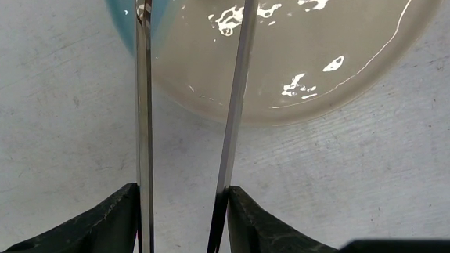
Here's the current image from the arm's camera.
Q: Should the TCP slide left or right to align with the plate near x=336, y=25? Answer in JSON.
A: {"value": "right"}
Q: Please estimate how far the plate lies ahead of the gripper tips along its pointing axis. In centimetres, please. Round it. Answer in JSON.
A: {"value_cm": 10}
